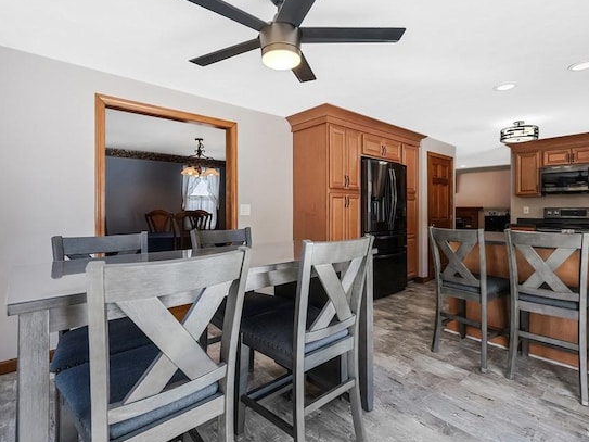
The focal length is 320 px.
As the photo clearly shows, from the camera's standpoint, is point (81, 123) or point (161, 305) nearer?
point (161, 305)

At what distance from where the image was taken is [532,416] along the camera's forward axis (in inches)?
64.4

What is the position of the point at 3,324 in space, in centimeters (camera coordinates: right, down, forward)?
(-203, 72, 234)

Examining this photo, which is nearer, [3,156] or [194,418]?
[194,418]

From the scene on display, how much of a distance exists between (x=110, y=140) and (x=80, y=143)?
11.6 feet

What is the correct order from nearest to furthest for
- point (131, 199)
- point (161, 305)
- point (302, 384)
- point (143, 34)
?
point (161, 305), point (302, 384), point (143, 34), point (131, 199)

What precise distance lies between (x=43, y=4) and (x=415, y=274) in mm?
4739

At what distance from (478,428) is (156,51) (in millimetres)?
3065

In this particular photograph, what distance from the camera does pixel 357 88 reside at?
2913mm

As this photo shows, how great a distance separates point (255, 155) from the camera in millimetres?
3573

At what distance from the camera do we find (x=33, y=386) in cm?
87

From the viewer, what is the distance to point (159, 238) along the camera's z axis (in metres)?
4.98

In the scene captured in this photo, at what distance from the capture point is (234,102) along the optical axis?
11.0 feet

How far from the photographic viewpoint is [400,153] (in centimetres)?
439

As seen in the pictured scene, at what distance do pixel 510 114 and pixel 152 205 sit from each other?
23.2 feet

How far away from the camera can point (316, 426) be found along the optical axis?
1.63 meters

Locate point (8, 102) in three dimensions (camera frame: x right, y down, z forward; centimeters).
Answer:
(-200, -83, 232)

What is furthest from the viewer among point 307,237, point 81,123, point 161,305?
point 307,237

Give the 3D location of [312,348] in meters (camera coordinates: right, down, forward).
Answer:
(0.08, 0.53, 1.33)

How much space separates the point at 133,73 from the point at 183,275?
99.6 inches

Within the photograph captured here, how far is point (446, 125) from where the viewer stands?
13.6ft

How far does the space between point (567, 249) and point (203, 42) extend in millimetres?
2655

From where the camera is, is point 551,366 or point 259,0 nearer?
point 259,0
